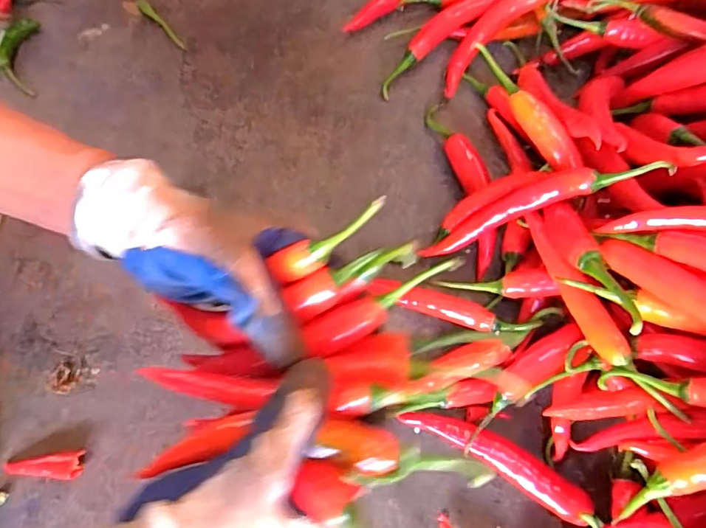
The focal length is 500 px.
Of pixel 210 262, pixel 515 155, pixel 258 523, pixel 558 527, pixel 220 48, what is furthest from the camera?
pixel 220 48

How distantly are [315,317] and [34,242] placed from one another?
26.8cm

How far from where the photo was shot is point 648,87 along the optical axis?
0.363m

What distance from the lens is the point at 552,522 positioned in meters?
0.336

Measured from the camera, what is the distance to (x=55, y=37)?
1.497 ft

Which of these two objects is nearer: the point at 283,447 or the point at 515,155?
the point at 283,447

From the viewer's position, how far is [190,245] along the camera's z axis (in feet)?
0.823

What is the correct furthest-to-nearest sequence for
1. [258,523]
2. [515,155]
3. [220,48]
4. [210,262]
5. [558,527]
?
1. [220,48]
2. [515,155]
3. [558,527]
4. [210,262]
5. [258,523]

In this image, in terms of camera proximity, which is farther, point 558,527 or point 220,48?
point 220,48

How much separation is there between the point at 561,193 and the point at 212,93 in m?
0.297

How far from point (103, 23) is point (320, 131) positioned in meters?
0.229

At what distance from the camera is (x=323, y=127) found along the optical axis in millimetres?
423

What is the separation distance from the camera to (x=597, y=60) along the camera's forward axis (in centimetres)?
44.0

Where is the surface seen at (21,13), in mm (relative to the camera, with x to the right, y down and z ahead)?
(-303, -230, 461)

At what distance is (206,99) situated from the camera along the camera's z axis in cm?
43.4

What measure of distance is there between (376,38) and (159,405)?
0.353m

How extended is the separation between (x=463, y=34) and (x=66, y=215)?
34.9cm

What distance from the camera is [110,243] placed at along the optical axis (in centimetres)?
27.0

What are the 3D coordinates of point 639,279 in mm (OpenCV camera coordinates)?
(166, 9, 293)

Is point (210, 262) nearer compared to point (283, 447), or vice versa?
point (283, 447)

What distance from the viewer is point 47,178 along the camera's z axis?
0.266m

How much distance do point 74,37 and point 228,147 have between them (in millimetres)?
185

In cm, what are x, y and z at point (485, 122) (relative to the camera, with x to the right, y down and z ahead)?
(11.2, -11.9, 42.4)
